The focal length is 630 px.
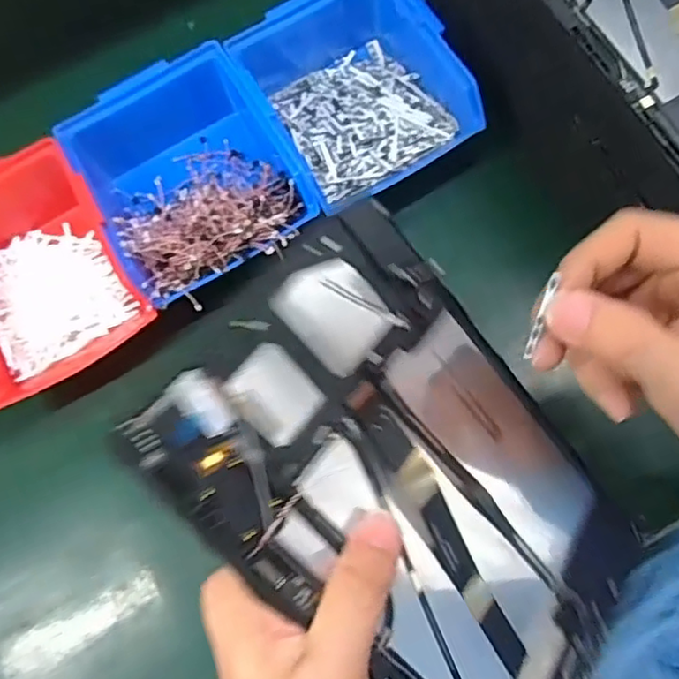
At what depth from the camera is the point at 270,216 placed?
389 mm

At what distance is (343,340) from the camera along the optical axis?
26.2 cm

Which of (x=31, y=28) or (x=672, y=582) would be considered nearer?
(x=672, y=582)

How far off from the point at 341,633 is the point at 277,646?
0.030m

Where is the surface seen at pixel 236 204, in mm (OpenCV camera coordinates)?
(-64, -85, 403)

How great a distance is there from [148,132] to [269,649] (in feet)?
1.143

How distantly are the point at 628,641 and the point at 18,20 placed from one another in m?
1.075

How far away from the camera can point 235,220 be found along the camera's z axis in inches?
15.47

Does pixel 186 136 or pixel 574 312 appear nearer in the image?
pixel 574 312

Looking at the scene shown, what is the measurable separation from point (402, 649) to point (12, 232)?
388mm

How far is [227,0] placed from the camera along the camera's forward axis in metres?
1.039

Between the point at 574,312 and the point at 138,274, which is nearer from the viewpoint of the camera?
the point at 574,312

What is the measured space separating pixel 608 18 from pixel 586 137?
60mm

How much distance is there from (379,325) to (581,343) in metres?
0.084

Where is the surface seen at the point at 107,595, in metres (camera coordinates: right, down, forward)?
(-0.140, 0.155, 0.387)

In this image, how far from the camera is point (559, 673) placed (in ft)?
0.931

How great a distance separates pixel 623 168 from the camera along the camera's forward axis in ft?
1.079

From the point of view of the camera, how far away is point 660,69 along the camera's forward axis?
301mm

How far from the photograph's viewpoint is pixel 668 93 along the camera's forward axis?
29.5 cm

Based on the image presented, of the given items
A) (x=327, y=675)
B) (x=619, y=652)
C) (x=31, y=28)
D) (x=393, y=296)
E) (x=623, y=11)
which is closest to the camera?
(x=327, y=675)

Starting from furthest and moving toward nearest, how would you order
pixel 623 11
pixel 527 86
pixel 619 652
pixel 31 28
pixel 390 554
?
pixel 31 28, pixel 619 652, pixel 527 86, pixel 623 11, pixel 390 554

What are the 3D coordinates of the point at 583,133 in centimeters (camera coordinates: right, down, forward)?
(13.7, -11.5, 34.8)

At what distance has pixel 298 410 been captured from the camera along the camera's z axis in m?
0.245
